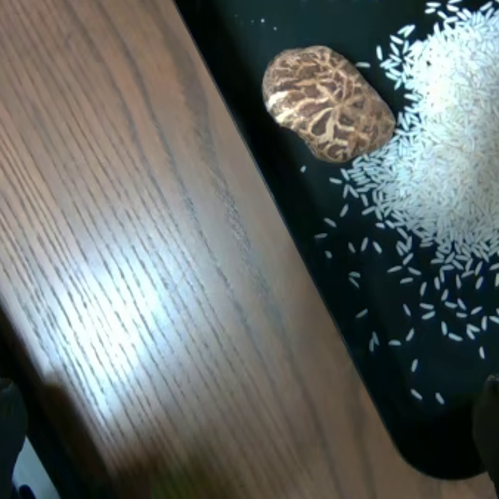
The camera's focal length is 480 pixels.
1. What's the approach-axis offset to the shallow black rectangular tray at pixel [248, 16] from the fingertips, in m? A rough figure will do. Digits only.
0.19
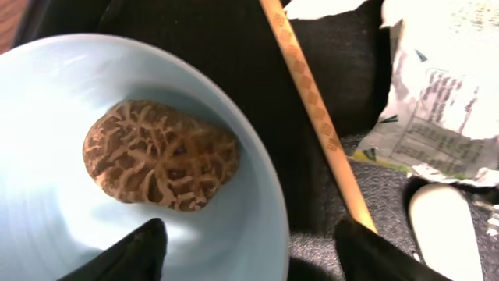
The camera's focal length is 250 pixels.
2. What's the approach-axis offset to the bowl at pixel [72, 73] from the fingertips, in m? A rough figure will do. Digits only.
0.02
